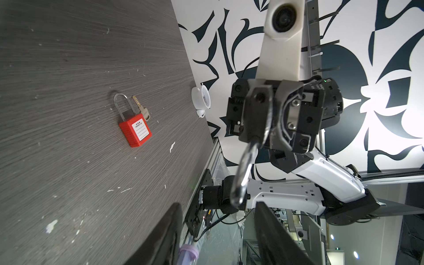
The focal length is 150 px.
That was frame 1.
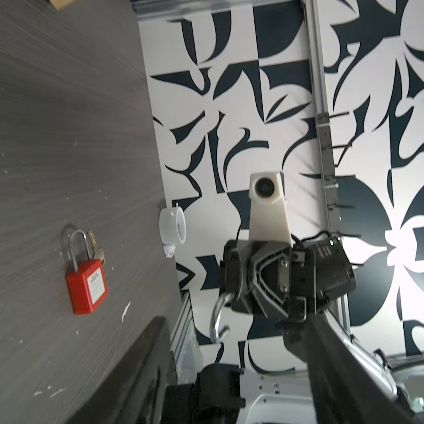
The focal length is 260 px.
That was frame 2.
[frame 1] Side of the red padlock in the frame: left.
